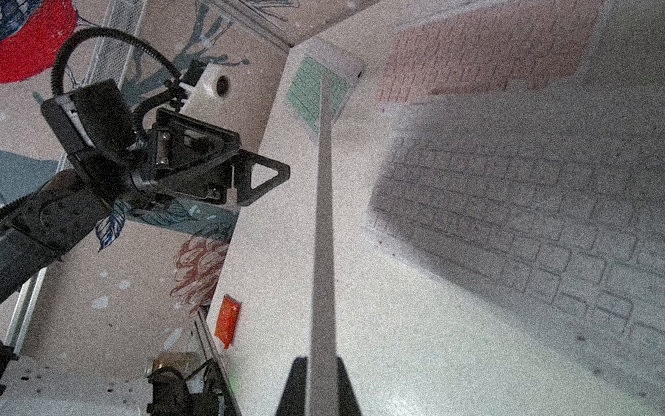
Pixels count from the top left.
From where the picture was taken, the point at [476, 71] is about 31.2 cm away.
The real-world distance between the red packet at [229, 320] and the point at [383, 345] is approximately 40.9 cm.
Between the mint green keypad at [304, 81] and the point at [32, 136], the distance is 56.5 cm.
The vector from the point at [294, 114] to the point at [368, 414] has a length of 52.2 cm.
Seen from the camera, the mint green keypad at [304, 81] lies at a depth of 62.0 cm.
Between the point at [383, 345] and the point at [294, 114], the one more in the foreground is the point at [383, 345].
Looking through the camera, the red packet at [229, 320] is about 61.1 cm away.
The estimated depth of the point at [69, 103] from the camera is 26.2 cm.
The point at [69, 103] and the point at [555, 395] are 45.9 cm apart.
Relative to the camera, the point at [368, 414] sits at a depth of 31.5 cm.
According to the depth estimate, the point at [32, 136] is 55.3 cm from the camera.
